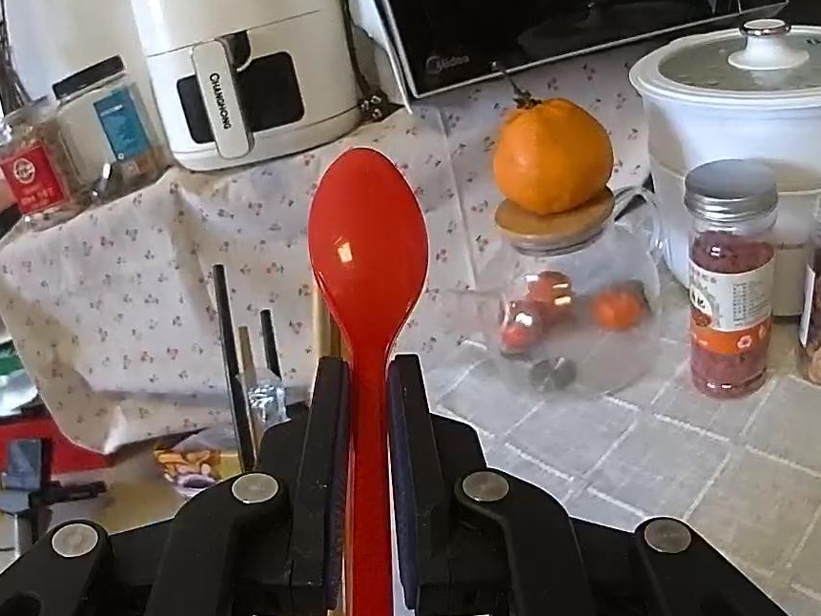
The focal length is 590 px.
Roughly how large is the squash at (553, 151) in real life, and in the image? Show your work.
Physical size ~ 7.4 cm
Endpoints: (535, 212), (569, 101)
Apparent size = sqrt((569 - 535)**2 + (212 - 101)**2) = 116 px
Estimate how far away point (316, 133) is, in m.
0.617
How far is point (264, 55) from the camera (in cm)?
57.2
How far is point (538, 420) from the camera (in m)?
0.376
